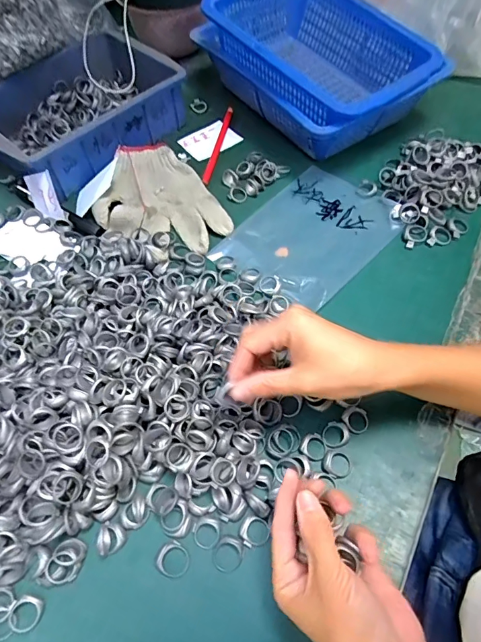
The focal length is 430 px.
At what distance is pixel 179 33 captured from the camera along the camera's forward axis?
68.2cm

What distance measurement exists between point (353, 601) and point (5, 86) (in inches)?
27.26

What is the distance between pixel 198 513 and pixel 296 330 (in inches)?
6.57

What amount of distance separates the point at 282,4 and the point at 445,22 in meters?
0.24

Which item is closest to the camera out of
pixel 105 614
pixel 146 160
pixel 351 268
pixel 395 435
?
pixel 105 614

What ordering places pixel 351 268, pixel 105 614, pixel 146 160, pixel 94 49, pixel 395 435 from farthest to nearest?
pixel 94 49 > pixel 146 160 > pixel 351 268 > pixel 395 435 > pixel 105 614

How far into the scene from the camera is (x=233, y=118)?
63.9 centimetres

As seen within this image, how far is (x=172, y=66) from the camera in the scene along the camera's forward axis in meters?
0.59

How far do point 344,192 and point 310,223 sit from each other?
71mm

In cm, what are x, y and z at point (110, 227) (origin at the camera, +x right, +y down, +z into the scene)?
(-14.9, -10.7, 50.8)

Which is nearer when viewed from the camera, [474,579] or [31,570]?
[31,570]

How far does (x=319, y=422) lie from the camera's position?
0.37 meters

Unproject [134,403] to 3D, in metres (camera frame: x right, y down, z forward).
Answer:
(-0.087, 0.069, 0.356)

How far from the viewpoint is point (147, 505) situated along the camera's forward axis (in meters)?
0.34

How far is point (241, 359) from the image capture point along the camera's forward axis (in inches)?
12.43

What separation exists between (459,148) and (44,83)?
0.57 metres

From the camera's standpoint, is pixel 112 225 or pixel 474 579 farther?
pixel 112 225

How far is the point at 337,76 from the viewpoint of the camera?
65.1cm

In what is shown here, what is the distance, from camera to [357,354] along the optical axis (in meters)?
0.30

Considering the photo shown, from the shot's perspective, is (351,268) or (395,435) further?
(351,268)

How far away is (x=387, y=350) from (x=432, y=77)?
417 mm

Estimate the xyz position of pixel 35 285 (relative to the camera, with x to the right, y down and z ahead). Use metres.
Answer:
(-0.215, -0.036, 0.464)

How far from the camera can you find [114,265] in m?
0.47
